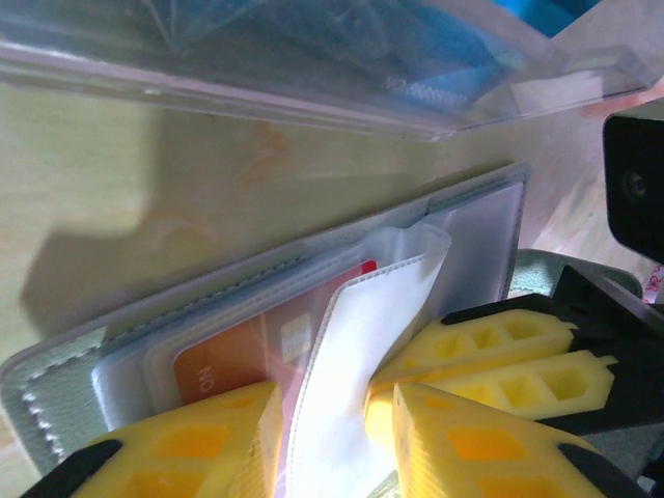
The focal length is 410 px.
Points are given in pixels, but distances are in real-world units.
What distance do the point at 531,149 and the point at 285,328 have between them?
0.391 feet

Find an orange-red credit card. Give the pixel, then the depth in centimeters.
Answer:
(233, 363), 8.5 centimeters

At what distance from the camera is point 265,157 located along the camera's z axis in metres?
0.078

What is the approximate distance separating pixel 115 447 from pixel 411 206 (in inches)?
3.41

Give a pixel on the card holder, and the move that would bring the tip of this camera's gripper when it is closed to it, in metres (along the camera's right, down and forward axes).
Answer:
(47, 399), offset (-0.048, -0.005, -0.029)

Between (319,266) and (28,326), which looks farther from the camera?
(319,266)

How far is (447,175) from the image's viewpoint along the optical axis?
0.400 feet

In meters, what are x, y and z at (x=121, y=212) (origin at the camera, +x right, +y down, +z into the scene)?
(-0.034, -0.006, 0.065)

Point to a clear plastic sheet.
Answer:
(259,73)

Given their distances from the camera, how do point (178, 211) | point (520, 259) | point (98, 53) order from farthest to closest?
point (520, 259) > point (178, 211) > point (98, 53)

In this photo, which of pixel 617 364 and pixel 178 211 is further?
pixel 617 364

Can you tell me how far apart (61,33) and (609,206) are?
15.0 centimetres

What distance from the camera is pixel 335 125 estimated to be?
8.6 cm

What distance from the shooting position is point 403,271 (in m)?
0.108

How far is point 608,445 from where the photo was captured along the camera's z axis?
0.294ft

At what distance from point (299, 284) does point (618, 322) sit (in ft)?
0.340

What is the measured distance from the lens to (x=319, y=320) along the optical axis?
0.097m

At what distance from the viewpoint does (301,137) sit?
8.2 cm

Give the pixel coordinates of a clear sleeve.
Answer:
(358, 332)

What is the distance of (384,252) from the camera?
10.5cm

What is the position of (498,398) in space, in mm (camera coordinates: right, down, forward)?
(43, 38, 104)
